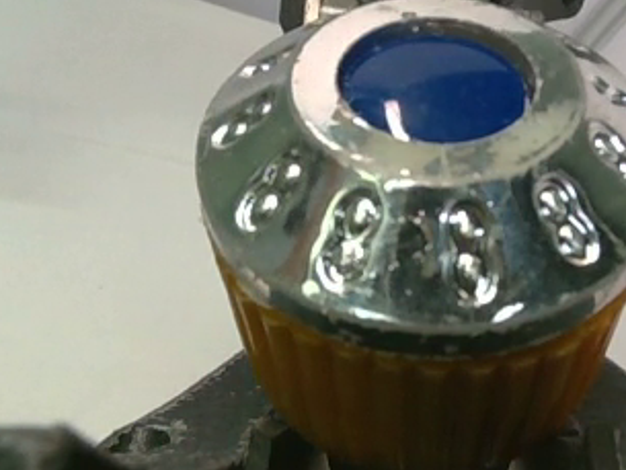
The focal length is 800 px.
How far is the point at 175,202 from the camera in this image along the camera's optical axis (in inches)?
23.83

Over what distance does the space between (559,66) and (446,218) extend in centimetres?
2.3

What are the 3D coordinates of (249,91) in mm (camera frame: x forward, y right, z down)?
(82, -6, -15)

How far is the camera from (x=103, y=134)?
61.5cm

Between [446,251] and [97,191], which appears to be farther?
[97,191]

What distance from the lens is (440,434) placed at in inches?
2.99

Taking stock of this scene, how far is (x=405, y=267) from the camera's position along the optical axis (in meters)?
0.066

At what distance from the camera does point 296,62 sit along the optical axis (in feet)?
0.264

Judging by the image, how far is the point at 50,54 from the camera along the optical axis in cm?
64.2

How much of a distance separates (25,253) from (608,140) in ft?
1.625

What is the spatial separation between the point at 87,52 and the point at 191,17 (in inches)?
5.00

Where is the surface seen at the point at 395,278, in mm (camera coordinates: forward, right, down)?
(66, 7, 4)

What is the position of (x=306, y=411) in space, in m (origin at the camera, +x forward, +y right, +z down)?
(0.082, 0.000, 0.017)

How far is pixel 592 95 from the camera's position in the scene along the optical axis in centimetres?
7.6

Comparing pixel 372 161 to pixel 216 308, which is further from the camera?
pixel 216 308

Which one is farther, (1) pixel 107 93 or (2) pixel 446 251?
(1) pixel 107 93

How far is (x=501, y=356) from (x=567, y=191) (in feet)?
0.052

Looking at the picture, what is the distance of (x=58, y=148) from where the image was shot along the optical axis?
588mm

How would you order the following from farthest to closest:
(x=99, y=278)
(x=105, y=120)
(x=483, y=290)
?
(x=105, y=120)
(x=99, y=278)
(x=483, y=290)

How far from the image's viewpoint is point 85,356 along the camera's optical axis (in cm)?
49.9

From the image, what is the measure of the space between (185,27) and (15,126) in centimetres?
21.5

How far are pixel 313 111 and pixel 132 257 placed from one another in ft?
1.631

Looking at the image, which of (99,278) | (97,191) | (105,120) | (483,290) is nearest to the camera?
(483,290)
